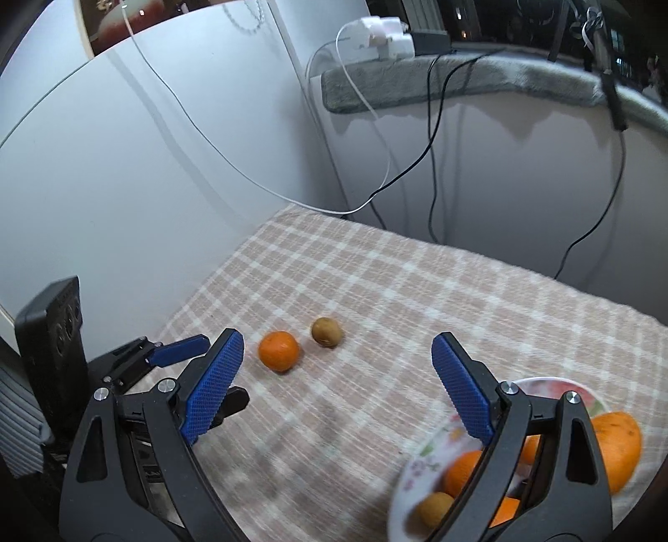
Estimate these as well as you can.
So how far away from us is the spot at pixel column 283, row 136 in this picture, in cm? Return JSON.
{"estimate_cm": 40.7}
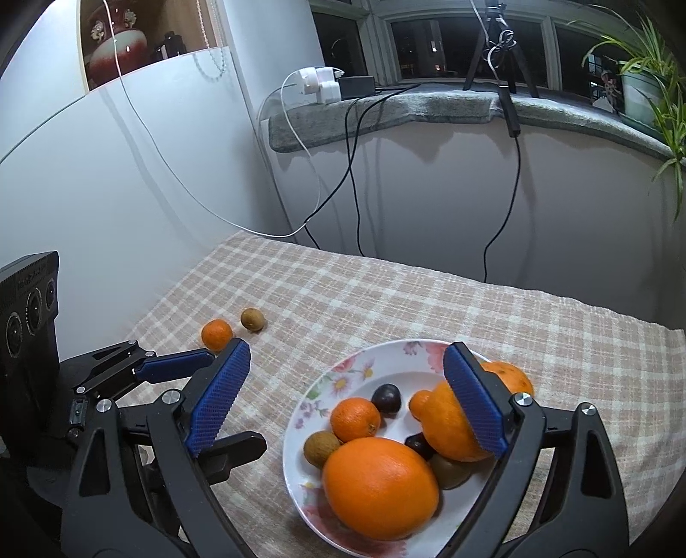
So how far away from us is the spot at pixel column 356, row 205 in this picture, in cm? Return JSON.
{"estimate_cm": 50.7}
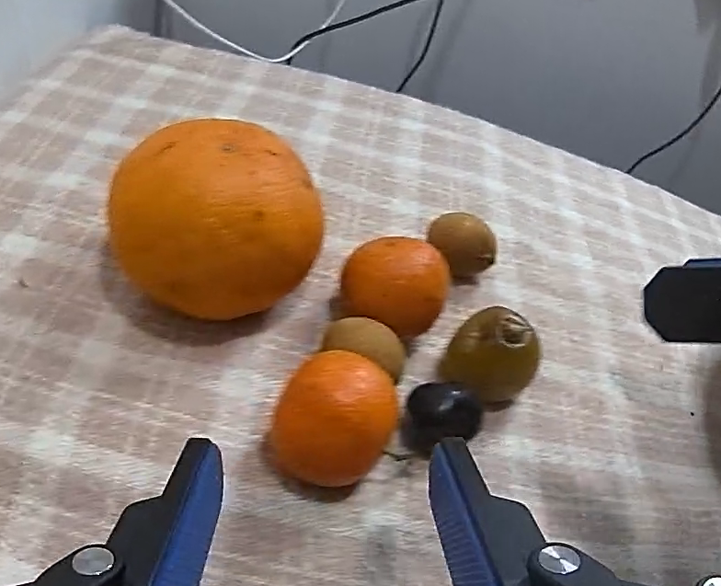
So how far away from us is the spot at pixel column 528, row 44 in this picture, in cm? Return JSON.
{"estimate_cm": 46.0}
